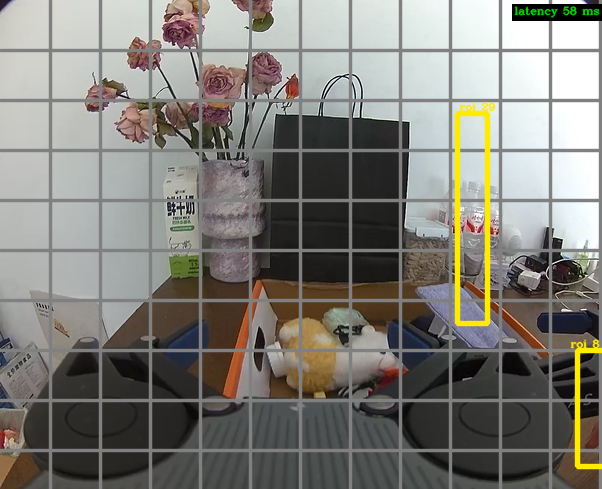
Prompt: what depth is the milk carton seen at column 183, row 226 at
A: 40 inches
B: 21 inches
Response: B

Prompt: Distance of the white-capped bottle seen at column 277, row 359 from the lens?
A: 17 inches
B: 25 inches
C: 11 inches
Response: C

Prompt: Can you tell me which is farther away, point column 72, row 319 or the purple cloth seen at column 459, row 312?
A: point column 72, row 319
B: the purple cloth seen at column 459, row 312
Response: A

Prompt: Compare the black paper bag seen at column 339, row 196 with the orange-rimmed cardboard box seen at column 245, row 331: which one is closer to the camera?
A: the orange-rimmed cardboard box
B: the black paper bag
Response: A

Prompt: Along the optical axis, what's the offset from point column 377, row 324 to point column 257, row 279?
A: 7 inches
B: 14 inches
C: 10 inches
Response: A

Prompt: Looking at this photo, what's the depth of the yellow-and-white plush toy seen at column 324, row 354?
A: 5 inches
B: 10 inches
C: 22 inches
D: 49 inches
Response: B

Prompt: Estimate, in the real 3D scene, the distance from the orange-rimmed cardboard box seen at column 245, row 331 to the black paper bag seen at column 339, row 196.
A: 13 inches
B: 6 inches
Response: A

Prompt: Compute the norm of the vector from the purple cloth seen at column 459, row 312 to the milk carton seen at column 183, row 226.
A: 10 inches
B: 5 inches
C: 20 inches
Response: C

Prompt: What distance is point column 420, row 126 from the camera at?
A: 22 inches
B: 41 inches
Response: A

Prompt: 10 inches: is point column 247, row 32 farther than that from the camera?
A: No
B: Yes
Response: B

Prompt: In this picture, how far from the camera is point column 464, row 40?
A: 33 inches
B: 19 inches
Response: B

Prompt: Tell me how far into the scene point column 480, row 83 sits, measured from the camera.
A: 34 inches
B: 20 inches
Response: B

